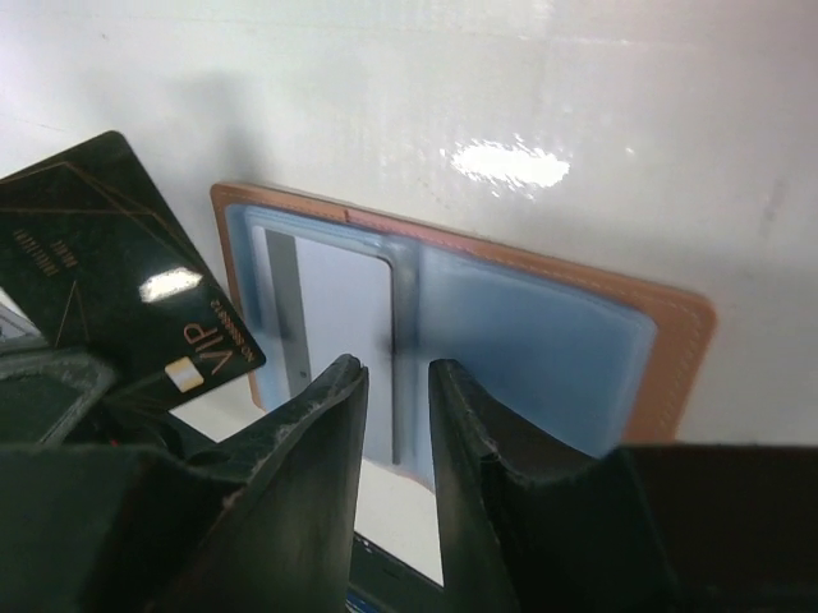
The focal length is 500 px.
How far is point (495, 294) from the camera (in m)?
0.13
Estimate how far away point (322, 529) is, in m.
0.08
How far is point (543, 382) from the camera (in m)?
0.14
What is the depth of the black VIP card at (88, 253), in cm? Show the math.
Physical size ≈ 8.4 cm
Edge pixels: (32, 166), (184, 401)
Size in the image = √((184 - 32)² + (401 - 166)²) = 280 px
Distance from the camera = focal length · physical size / size in the image = 500 · 8.4 / 280 = 15.0 cm
